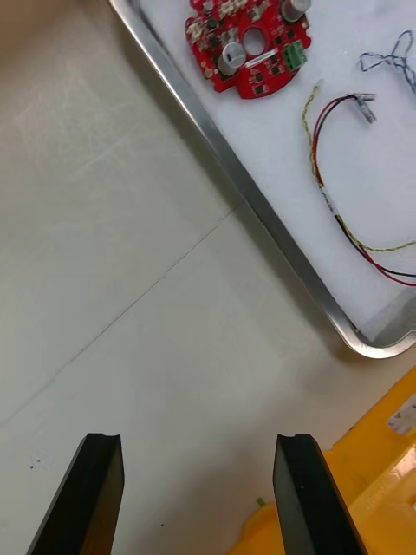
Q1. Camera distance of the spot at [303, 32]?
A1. Roughly 253 mm.

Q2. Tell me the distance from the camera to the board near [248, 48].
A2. Roughly 252 mm.

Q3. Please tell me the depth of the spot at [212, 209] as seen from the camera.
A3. Roughly 259 mm.

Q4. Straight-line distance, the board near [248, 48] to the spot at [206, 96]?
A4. Roughly 47 mm.

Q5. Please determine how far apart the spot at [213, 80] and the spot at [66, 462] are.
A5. Roughly 300 mm.

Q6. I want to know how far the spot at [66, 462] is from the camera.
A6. Roughly 248 mm.

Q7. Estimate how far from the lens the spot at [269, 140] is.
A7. Roughly 263 mm.

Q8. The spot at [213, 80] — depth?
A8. Roughly 248 mm.

